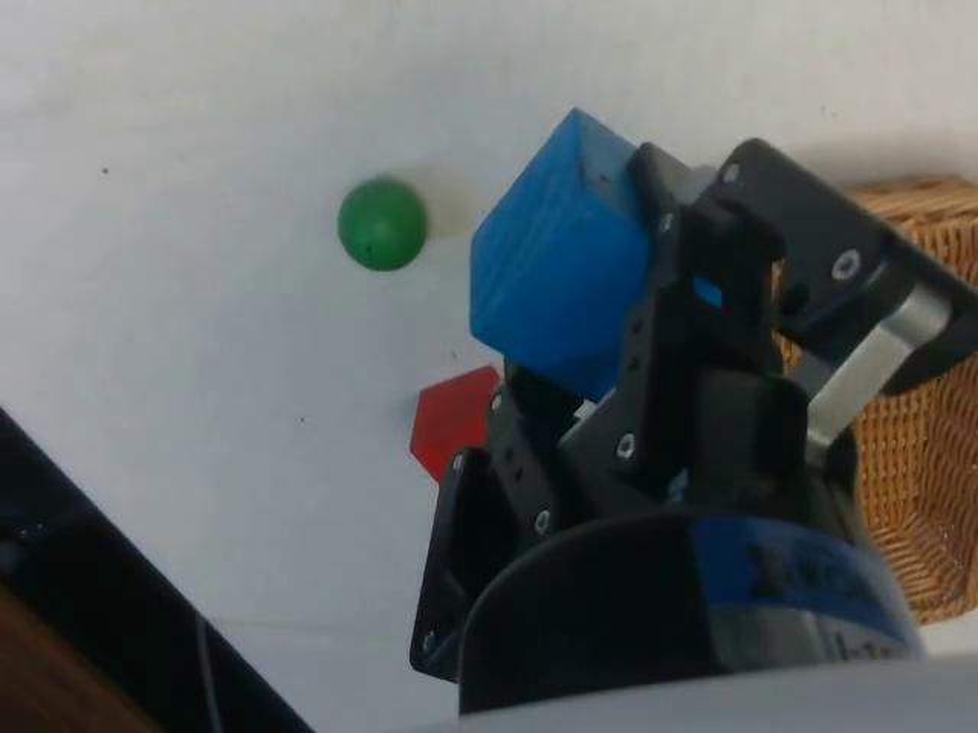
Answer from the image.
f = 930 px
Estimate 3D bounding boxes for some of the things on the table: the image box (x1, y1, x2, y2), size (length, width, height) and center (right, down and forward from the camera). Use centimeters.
green ball: [338, 177, 428, 270]; [3.7, 3.7, 4.1]; [-4.9, -7.4, 44.8] cm

